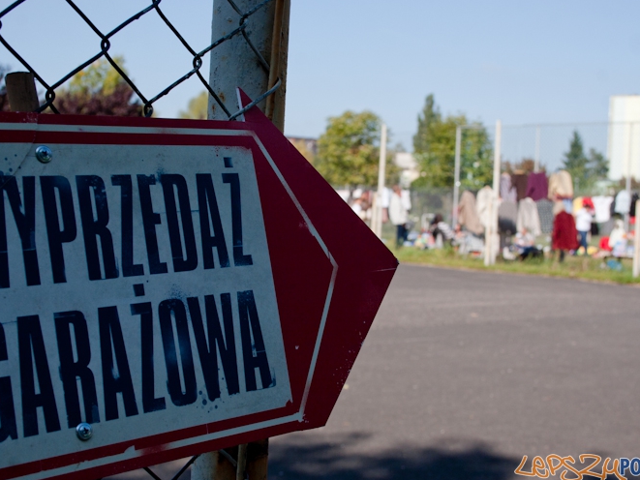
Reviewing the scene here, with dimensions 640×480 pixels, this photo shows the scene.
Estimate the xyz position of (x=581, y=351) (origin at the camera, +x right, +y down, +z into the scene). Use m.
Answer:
(2.69, 1.15, 7.35)

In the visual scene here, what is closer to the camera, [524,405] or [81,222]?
[81,222]

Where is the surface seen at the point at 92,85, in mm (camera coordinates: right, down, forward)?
(-6946, -4715, 21808)

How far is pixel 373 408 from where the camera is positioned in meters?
5.26

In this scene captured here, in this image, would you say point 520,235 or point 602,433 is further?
point 520,235

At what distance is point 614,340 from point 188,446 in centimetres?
785

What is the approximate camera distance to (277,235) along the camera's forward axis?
1.18 metres

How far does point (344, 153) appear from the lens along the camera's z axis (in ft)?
103

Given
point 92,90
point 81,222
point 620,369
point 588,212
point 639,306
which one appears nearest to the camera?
point 81,222

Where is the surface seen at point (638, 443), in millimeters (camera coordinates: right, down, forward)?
(2030, 1299, 4556)

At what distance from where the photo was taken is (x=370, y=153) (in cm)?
3186

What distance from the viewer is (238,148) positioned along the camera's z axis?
1169mm

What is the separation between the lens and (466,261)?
17.2 metres

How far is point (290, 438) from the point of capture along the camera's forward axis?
15.4 feet

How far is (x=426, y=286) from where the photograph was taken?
1276cm

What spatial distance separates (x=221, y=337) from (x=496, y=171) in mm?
16158

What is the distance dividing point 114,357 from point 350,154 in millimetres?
30720

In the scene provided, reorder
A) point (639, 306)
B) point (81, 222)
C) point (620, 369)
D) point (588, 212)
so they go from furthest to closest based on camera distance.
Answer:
point (588, 212) > point (639, 306) > point (620, 369) > point (81, 222)

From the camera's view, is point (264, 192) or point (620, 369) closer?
point (264, 192)

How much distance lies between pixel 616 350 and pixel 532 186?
9.63 m

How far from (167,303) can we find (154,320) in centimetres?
3

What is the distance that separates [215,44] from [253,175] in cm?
24

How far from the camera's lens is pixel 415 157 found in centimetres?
2764
